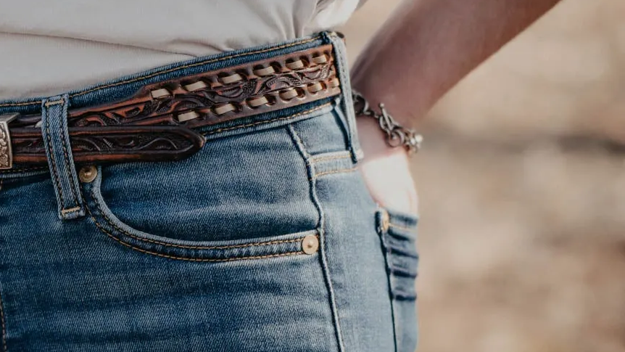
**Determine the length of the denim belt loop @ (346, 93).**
0.076 m

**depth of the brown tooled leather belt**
0.989 m

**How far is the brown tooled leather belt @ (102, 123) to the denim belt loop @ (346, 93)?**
0.146 m

